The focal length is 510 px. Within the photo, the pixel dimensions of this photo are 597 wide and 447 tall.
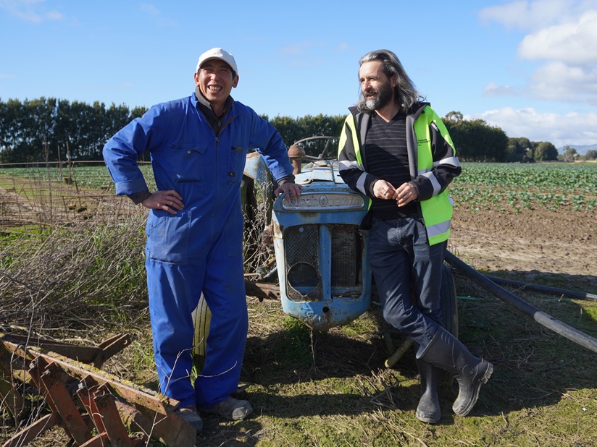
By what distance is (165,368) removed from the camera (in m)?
3.11

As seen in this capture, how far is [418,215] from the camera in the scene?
3116 mm

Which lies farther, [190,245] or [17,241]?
[17,241]

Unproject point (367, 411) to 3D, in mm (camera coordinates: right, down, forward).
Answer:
(435, 1183, 3213)

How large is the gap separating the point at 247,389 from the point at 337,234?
123 cm

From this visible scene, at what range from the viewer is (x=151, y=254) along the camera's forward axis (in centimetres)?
306

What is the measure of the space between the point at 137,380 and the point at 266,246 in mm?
1609

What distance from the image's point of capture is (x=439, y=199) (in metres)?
3.12

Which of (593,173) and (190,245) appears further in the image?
(593,173)

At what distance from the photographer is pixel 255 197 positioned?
5441 millimetres

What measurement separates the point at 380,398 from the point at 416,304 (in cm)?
70

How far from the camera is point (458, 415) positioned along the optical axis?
3.20 meters

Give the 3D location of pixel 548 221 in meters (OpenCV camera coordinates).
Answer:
(5.07, -0.04, 10.26)

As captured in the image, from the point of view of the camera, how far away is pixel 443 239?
3075mm

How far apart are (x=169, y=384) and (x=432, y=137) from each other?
2.17m

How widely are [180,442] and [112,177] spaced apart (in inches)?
59.3

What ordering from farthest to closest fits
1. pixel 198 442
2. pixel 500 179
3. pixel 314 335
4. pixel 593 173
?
pixel 593 173 > pixel 500 179 > pixel 314 335 > pixel 198 442

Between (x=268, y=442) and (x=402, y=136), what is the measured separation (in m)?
1.97

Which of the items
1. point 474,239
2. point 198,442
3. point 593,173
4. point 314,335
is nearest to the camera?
point 198,442

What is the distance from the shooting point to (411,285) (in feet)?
10.7

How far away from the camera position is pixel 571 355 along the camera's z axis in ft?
13.4

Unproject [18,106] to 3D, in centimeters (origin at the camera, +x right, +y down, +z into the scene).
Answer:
(-2110, -883, 3937)

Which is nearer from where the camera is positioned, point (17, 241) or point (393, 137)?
point (393, 137)
